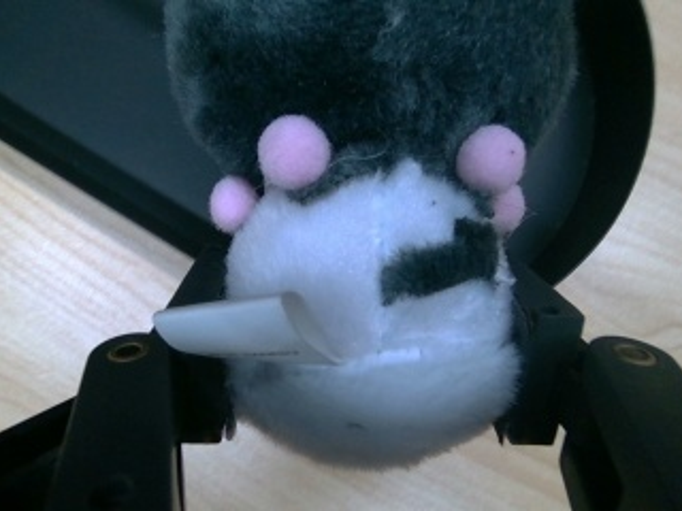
The actual distance between the point at (154,22) and the point at (265,407) is close to 6 inches.
The actual distance between the point at (195,477) and the grey-and-white plush toy at (374,265) is close to 6 inches.
The actual distance between the point at (135,96) and the point at (303,184) is close to 5 inches.
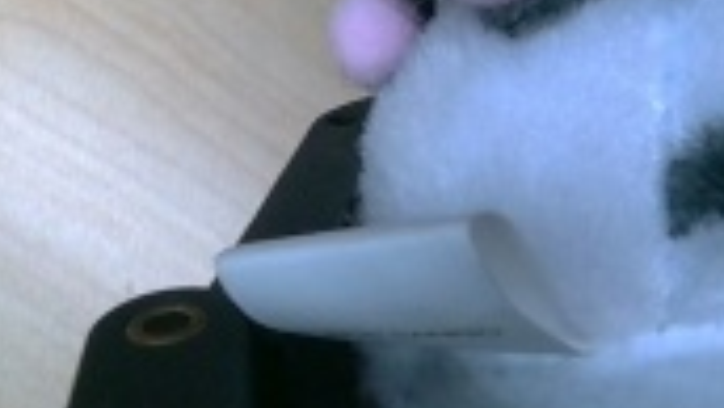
The actual distance between the point at (439,161) and the point at (187,363) is close to 1 inch.
The actual distance between the point at (220,300) and the point at (460,178) is close to 1 inch.
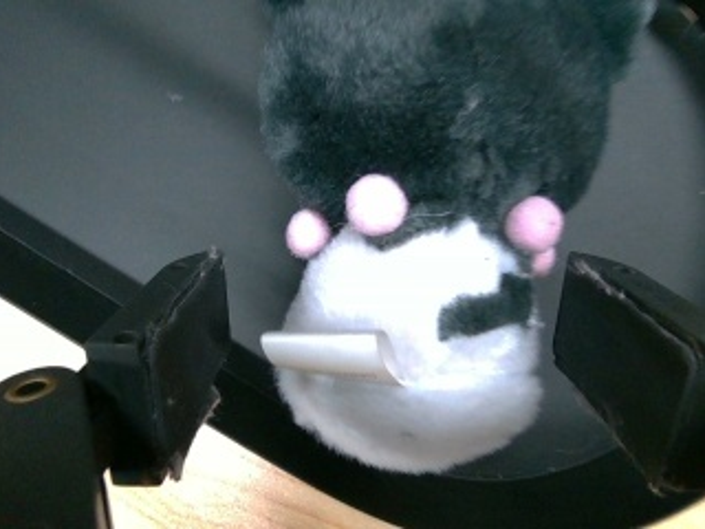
The actual distance between the point at (239,378) and the black oval tray at (109,133) is close to 3 inches.
The actual distance between the point at (124,287) and the point at (142,78) is close to 2 inches.
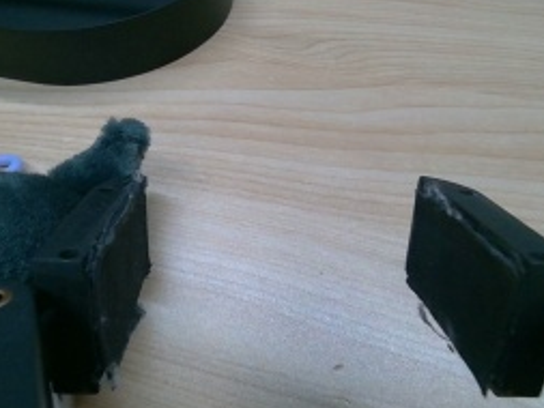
The actual distance between the point at (480,217) and the point at (11,202) is close to 4 inches.
The actual distance between the point at (502,99) and the point at (123,95) is close to 7 inches.
